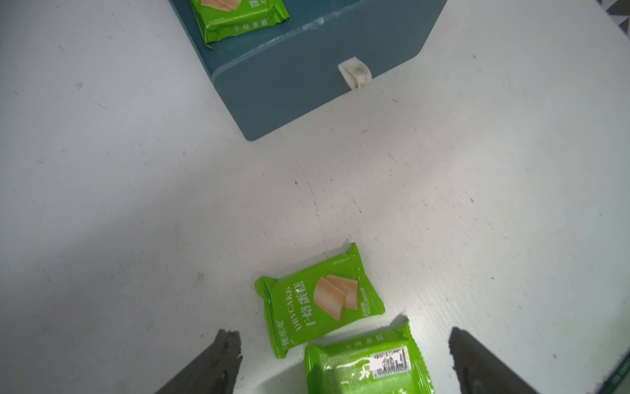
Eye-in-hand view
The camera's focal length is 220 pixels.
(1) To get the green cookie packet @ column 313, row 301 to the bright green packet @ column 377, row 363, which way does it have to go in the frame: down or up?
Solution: down
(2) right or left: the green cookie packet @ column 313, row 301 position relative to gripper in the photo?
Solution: left
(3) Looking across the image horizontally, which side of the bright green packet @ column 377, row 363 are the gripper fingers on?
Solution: left
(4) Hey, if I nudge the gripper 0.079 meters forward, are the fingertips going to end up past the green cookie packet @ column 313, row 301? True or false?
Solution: true
